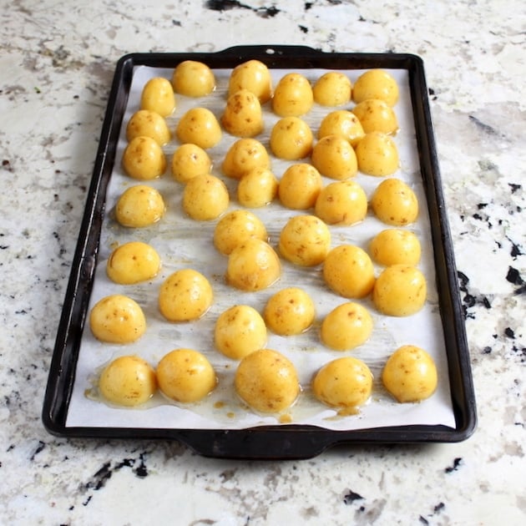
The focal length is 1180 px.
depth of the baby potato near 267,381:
81 centimetres
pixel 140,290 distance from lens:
91 centimetres
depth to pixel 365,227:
95 centimetres
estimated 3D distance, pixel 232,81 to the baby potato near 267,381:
35 centimetres
